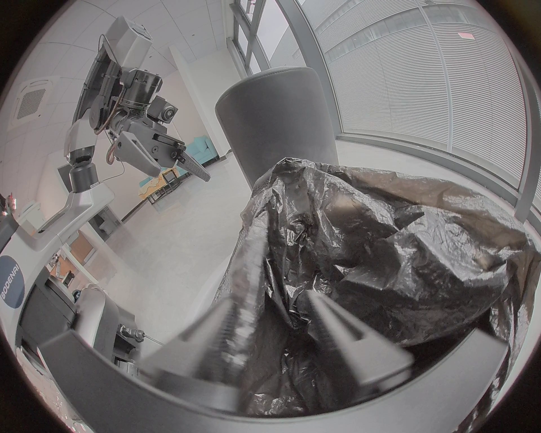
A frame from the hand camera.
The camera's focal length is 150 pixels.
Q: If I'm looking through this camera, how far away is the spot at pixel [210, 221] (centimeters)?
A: 79.0 cm
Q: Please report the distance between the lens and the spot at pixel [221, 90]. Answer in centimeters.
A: 276.2 cm
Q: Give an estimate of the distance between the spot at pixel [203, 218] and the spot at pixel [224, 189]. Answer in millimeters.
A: 391 mm
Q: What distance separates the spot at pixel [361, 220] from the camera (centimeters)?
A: 8.8 cm
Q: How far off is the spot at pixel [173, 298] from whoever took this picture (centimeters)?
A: 42.2 cm
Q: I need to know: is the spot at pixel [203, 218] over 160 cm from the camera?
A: No
